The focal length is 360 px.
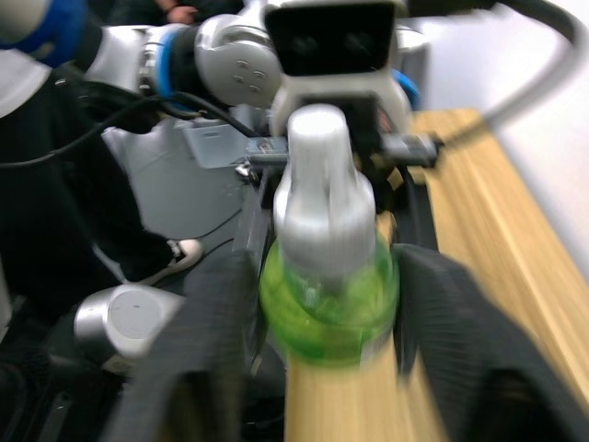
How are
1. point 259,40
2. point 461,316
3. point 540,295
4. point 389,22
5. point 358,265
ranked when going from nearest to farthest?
point 461,316 → point 358,265 → point 389,22 → point 259,40 → point 540,295

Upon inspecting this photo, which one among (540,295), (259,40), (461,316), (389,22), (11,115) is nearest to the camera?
(461,316)

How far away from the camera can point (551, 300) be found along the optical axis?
327mm

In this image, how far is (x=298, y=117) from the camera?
3.08 inches

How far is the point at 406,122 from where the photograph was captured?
148mm

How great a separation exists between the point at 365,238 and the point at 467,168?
0.45 m

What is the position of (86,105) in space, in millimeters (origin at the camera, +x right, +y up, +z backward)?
(-169, 94, -280)

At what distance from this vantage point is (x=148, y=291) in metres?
0.39

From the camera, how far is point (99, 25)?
26.7 centimetres

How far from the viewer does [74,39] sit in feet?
0.81

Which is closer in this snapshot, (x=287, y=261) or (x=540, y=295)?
(x=287, y=261)

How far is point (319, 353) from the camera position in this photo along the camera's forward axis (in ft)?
0.31

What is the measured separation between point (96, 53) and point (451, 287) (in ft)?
0.97

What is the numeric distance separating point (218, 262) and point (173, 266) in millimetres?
1132

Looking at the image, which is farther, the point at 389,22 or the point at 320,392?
the point at 320,392

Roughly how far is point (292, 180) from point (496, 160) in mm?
483

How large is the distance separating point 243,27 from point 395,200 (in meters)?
0.16

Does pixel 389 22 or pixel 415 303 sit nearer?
pixel 415 303

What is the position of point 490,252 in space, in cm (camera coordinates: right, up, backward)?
(20.0, -3.0, -37.1)

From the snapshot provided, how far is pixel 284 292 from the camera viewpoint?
0.10m

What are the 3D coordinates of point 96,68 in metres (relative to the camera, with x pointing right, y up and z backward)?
(-0.152, 0.117, -0.265)

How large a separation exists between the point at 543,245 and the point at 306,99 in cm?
35.1

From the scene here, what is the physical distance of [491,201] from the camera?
42.4 centimetres
